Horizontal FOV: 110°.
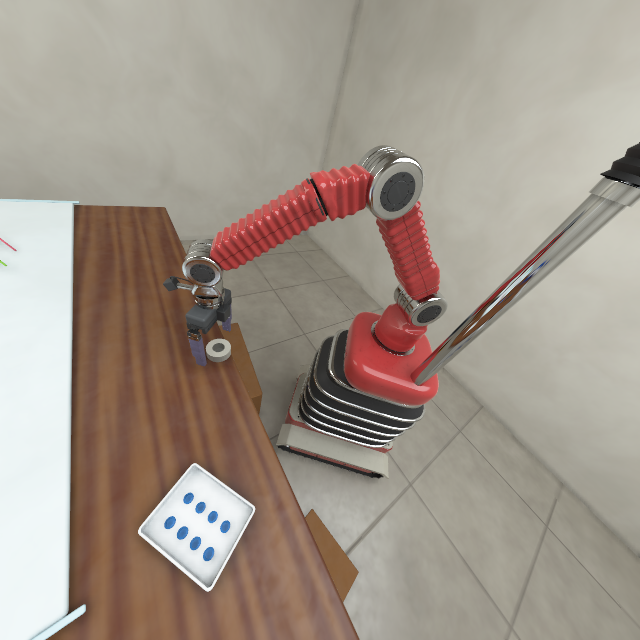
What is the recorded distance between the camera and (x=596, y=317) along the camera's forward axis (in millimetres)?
1222

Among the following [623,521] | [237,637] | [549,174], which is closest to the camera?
[237,637]

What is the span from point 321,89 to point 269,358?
2520mm

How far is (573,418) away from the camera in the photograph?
55.00 inches

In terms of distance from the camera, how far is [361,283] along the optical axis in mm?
2579

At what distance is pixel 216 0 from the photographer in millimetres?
1464

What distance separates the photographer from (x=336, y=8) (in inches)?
70.42

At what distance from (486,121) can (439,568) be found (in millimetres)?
2471

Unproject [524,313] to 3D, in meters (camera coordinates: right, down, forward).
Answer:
(1.337, -0.042, 1.465)

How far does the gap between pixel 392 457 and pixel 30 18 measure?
3145mm

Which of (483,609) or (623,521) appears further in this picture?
(623,521)

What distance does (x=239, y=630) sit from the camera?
0.354 metres

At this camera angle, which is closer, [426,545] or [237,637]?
[237,637]

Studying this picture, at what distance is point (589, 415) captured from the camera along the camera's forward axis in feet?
4.385

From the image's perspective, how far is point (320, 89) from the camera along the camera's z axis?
2.101 m

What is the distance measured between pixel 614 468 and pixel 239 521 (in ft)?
6.953

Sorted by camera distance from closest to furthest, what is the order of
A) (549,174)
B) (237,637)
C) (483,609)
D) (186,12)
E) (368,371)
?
(237,637) → (368,371) → (483,609) → (549,174) → (186,12)

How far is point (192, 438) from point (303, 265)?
2.286 m

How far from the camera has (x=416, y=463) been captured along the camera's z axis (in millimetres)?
1369

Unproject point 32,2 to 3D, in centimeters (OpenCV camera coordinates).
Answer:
(-149.9, -165.5, 116.8)

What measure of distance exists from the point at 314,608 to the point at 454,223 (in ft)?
6.667

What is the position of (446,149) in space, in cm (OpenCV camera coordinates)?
(89.9, -121.2, 159.2)

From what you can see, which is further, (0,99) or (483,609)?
(0,99)
